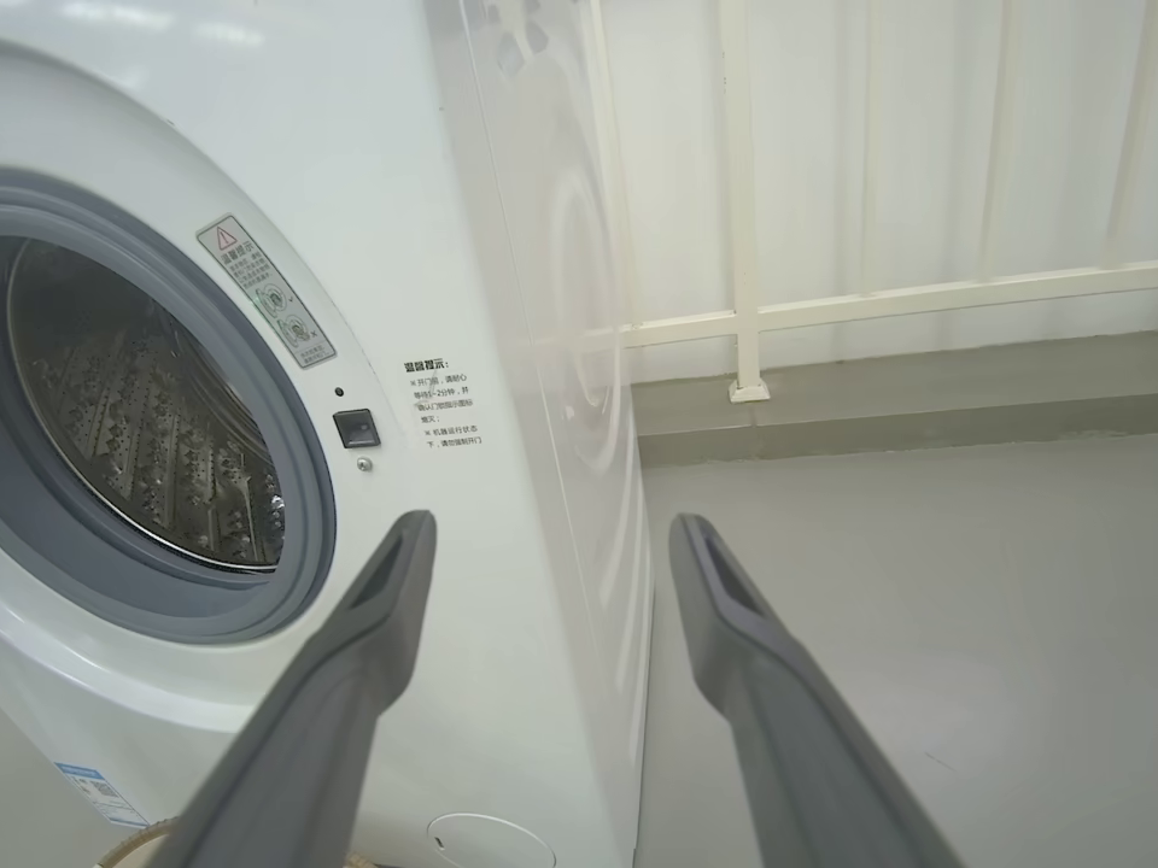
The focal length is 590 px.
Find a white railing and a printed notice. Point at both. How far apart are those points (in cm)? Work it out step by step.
White railing: pixel (762, 321), depth ≈ 99.2 cm
Printed notice: pixel (227, 242), depth ≈ 28.1 cm
Difference in the image plane ≈ 54.5 cm
Depth difference = 99.2 − 28.1 = 71.1 cm
Distance = √(difference in the image plane² + depth difference²) = √(54.5² + 71.1²) = 89.6 cm
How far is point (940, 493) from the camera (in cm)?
85.1
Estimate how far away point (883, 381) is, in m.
1.046
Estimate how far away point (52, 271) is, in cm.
44.6
